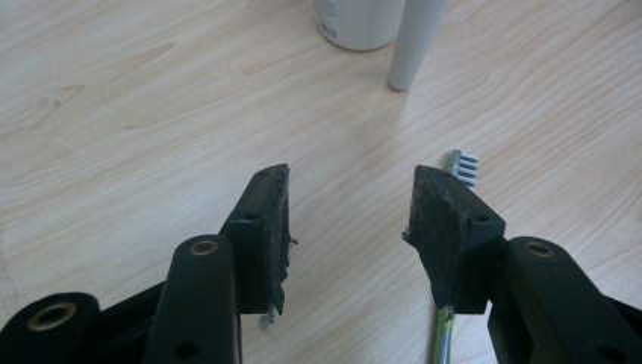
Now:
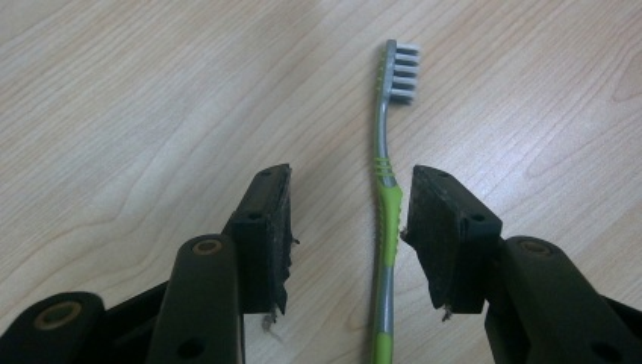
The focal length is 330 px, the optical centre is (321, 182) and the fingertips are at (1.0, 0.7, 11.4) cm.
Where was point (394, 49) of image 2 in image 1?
[459, 156]
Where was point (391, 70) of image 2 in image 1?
[456, 170]
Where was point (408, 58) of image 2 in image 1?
[469, 164]
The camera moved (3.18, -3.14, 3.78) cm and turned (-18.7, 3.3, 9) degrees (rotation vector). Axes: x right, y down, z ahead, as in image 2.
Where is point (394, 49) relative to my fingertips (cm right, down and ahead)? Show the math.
Same point in image 1: (459, 156)
Lens distortion: small
Corrected for the turn = (459, 156) rotated by (18.7, -3.3, -9) degrees = (434, 21)
Shift in x = 434 − 394 = 40 px
Pixels from centre = 434 − 321 = 113 px
Depth = (focal length × move right − pixels from centre × move ahead) / shift = (330 × 3.18 − 113 × 3.78) / 40 = (1049.4 − 427.14) / 40 = 622.26 / 40 = 15.6 cm
Right of the camera = (x − centre x) × depth / focal length = (394 − 321) × 15.6 / 330 = 3.5 cm
Down from the camera = (y − centre y) × depth / focal length = (49 − 182) × 15.6 / 330 = -6.3 cm
Offset = (right, down, depth) − fingertips = (3.5, -6.3, 15.6) − (1.0, 0.7, 11.4) = (2.5, -7.0, 4.2) cm
Between the fingers? no
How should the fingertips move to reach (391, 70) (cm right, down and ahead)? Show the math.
Same point in image 1: (456, 170)
Lens distortion: small
Corrected for the turn = (456, 170) rotated by (18.7, -3.3, -9) degrees = (431, 37)
Shift in x = 431 − 391 = 40 px
Pixels from centre = 431 − 321 = 110 px
Depth = (focal length × move right − pixels from centre × move ahead) / shift = (330 × 3.18 − 110 × 3.78) / 40 = (1049.4 − 415.8) / 40 = 633.6 / 40 = 15.8 cm
Right of the camera = (x − centre x) × depth / focal length = (391 − 321) × 15.8 / 330 = 3.4 cm
Down from the camera = (y − centre y) × depth / focal length = (70 − 182) × 15.8 / 330 = -5.4 cm
Offset = (right, down, depth) − fingertips = (3.4, -5.4, 15.8) − (1.0, 0.7, 11.4) = (2.4, -6.1, 4.4) cm
Between the fingers? no
